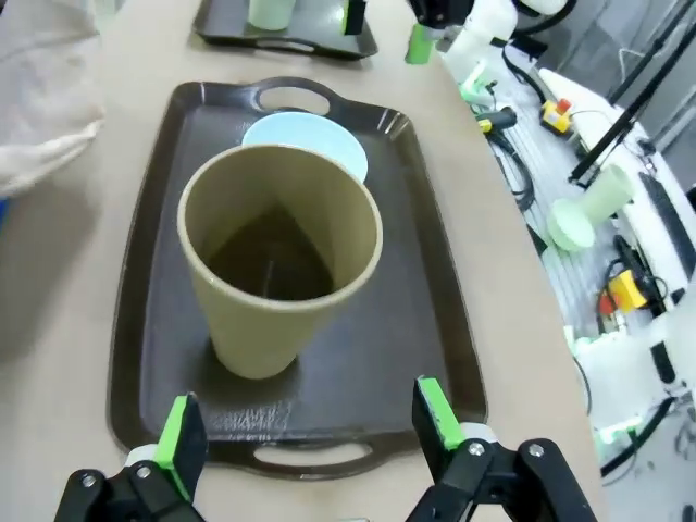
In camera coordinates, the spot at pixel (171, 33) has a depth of 0.484 meters.
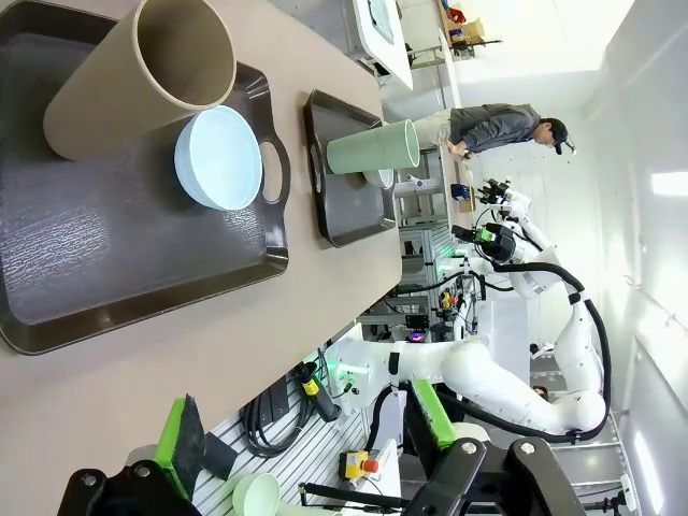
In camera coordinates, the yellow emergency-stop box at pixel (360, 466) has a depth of 0.995 meters.
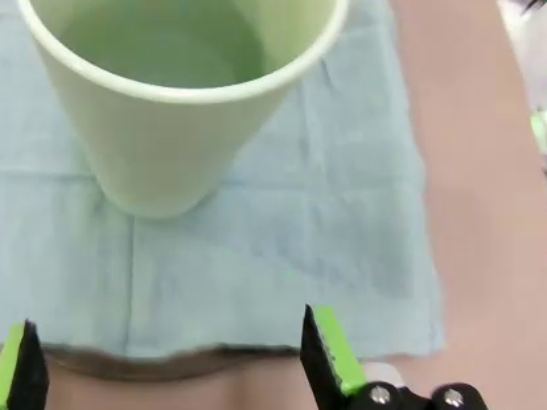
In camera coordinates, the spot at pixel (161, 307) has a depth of 0.240 meters.
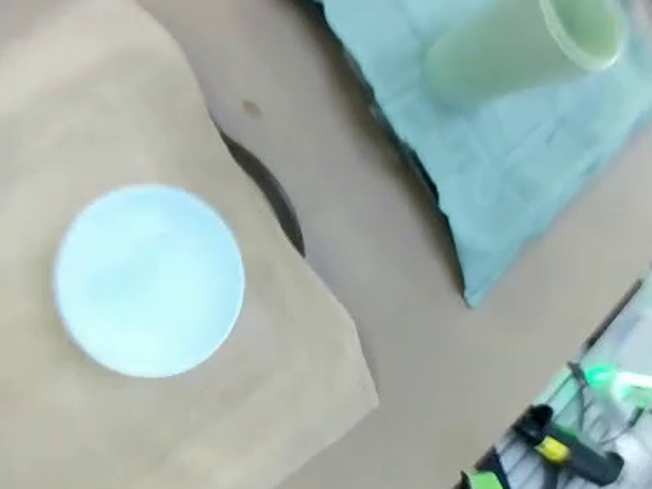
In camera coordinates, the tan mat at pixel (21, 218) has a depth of 0.382 meters.
